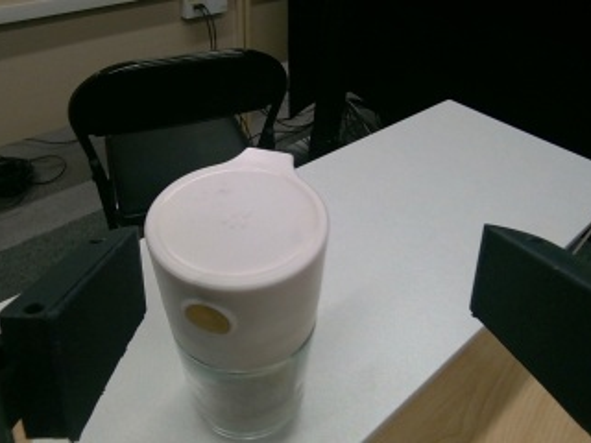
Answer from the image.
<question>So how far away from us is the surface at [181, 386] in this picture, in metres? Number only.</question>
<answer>0.228</answer>
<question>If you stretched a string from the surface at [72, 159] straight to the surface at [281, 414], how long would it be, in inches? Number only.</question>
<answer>72.4</answer>
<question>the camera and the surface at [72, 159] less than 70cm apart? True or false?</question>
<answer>false</answer>
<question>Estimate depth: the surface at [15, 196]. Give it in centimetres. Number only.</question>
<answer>149.3</answer>
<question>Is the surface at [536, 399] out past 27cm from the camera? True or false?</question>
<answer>true</answer>
